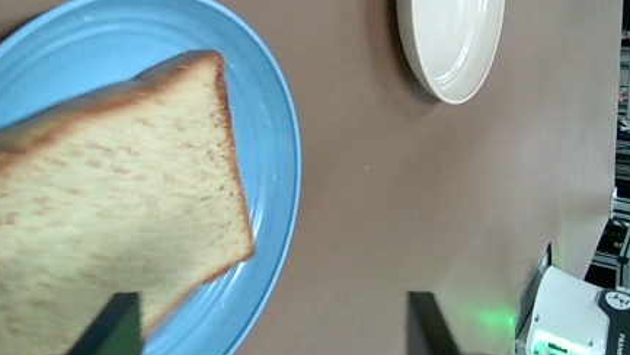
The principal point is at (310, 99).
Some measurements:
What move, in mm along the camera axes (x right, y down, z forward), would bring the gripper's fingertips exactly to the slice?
(-71, -24, 64)
